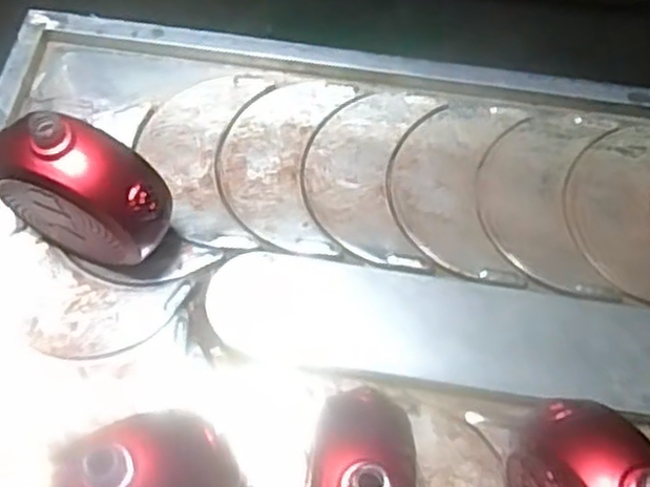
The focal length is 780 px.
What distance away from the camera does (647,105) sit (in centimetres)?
73.0

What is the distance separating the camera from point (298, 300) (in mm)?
631

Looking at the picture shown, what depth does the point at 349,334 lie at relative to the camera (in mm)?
617

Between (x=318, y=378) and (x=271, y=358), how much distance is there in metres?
0.040

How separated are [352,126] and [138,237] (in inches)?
9.44

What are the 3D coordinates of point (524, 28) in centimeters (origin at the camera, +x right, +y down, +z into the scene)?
(41.9, -45.7, 167.4)

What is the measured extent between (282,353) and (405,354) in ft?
0.310

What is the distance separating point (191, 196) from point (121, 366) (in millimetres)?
161

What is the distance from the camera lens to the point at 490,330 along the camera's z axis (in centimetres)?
62.6

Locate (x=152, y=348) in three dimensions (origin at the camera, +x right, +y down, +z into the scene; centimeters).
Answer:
(-13.9, 8.4, 62.1)

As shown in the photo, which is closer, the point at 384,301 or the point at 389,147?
the point at 384,301

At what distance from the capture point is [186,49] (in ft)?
2.460

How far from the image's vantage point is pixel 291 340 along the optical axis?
0.613 meters

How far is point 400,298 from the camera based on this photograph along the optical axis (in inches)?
24.99

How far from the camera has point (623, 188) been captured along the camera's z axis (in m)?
0.704

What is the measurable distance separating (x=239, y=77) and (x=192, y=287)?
0.705ft

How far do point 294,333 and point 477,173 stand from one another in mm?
229

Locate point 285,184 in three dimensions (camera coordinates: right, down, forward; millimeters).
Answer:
(-37, -54, 695)

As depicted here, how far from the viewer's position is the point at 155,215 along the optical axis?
57.3cm

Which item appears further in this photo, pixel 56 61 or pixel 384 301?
pixel 56 61
